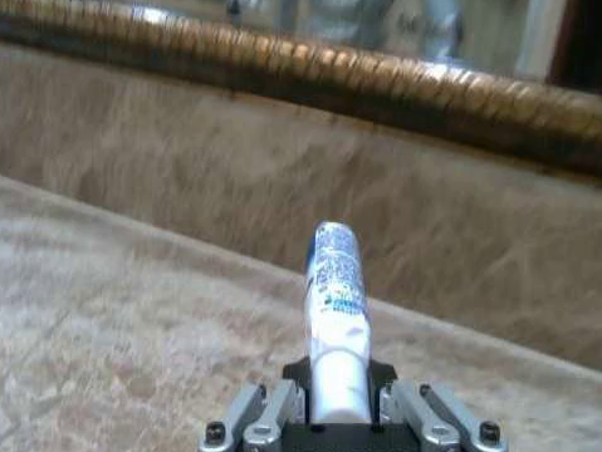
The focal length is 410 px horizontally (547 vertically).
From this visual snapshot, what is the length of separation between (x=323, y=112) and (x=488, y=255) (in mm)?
185

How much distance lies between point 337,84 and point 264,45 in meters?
0.077

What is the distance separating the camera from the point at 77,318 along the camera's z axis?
1.073ft

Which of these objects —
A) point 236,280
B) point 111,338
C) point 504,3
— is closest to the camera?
point 111,338

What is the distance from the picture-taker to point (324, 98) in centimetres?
39.4

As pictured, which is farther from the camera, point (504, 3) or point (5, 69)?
point (504, 3)

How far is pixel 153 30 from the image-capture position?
432mm

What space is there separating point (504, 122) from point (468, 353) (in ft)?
0.511

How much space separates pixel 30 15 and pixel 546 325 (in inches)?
23.47

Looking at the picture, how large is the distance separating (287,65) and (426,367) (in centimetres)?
24.4

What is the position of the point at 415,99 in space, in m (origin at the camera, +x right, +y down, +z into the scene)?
(0.103, -0.085, 0.367)

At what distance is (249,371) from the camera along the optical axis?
0.996ft

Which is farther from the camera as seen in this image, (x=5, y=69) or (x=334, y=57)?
(x=5, y=69)

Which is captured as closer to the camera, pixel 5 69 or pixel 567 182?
pixel 567 182

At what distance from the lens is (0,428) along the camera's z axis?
0.770 feet

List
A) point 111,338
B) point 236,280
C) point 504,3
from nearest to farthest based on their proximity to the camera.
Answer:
point 111,338
point 236,280
point 504,3

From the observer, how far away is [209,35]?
415mm

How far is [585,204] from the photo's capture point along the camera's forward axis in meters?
0.342

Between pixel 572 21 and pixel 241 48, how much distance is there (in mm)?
1242

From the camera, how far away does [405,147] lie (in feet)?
1.245

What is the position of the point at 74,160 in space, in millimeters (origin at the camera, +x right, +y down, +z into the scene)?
(-268, -58, 494)

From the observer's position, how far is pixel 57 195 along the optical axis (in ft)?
1.676

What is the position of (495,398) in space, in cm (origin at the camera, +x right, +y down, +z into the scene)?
(15.5, 10.3, 31.4)
